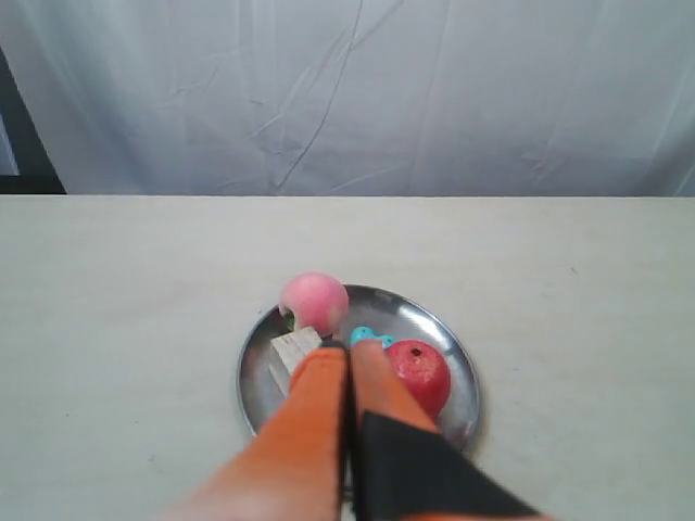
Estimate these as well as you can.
how about the plate at column 429, row 319, is it farther than 40 centimetres from the camera
Not visible? Then just say "None". Yes
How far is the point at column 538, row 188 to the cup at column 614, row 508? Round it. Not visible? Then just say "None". None
